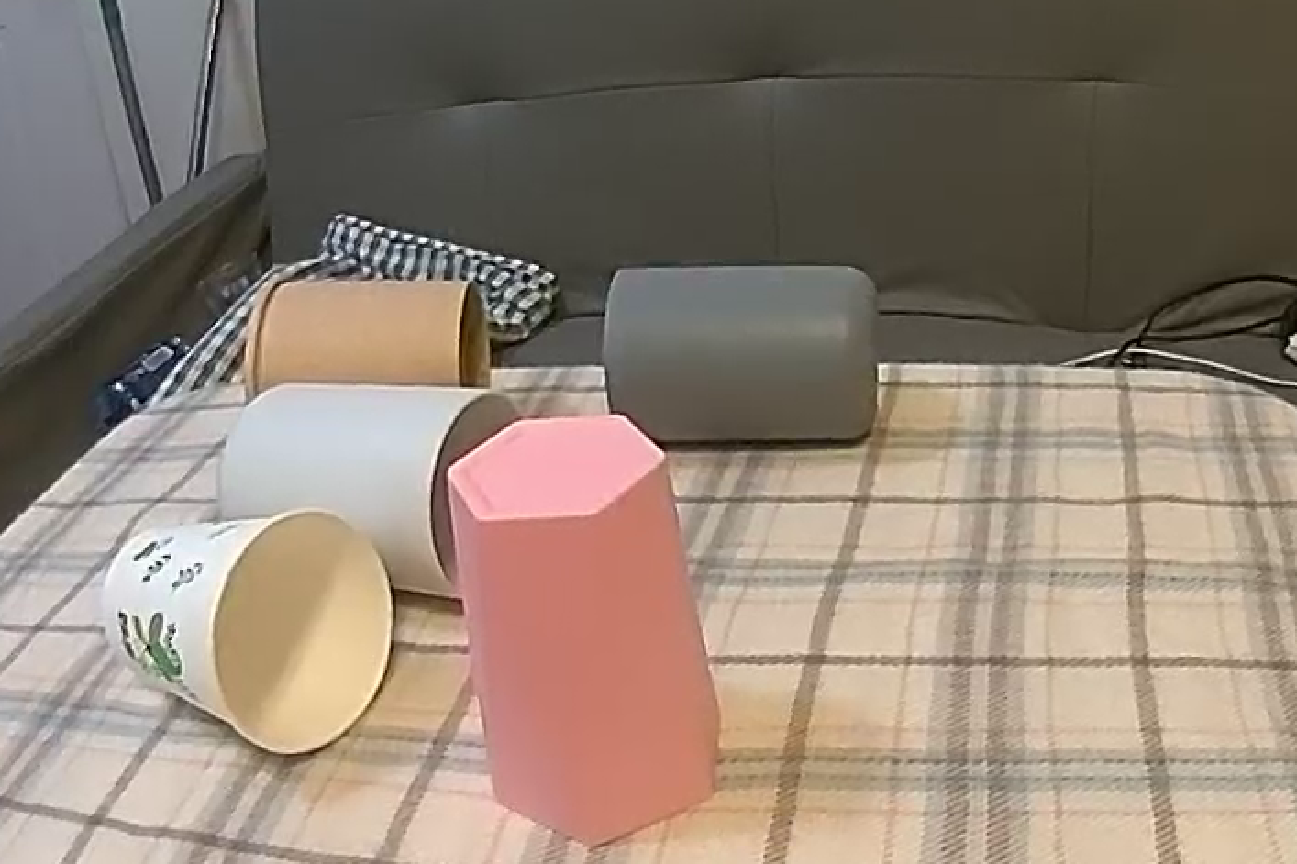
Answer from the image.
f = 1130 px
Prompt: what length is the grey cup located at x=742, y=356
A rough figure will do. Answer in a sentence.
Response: It's about 10 centimeters long.

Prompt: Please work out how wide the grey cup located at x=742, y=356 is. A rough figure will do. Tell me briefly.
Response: roughly 7 centimeters

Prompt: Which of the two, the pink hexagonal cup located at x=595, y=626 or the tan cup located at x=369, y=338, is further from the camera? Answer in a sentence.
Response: The tan cup is the more distant one.

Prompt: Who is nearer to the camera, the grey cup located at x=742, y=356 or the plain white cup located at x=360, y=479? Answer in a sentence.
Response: The plain white cup is closer.

